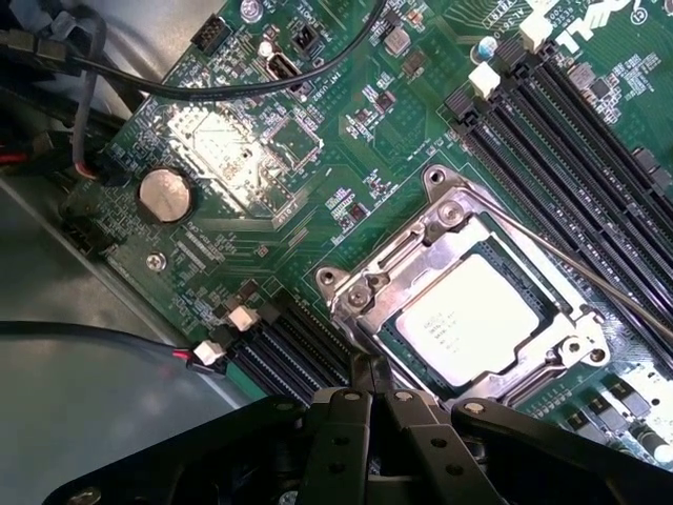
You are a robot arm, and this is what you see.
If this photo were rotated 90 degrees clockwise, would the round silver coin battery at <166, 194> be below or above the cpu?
above

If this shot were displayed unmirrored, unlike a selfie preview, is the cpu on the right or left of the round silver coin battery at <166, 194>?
right

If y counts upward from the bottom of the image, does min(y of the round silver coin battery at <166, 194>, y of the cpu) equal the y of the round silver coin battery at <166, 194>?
no

